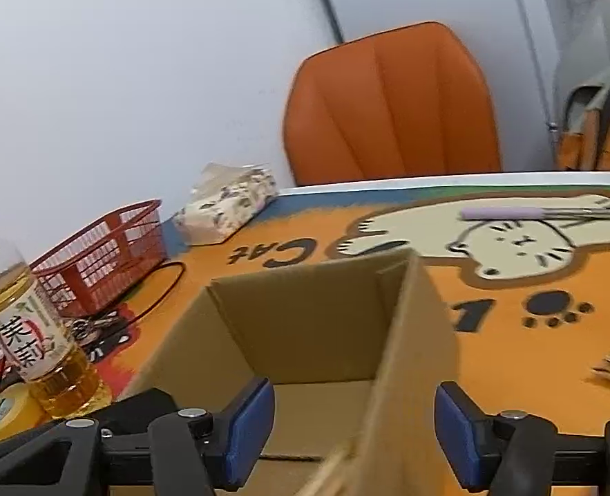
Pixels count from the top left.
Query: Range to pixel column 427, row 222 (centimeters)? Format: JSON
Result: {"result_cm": 53.8}
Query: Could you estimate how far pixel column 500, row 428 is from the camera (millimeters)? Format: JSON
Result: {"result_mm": 90}
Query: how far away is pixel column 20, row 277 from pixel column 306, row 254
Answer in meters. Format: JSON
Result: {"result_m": 0.307}
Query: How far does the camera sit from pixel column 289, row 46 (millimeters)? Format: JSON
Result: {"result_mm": 1156}
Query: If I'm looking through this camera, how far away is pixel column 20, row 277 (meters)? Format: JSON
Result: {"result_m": 0.387}
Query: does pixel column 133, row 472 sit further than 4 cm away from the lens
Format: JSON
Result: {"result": true}
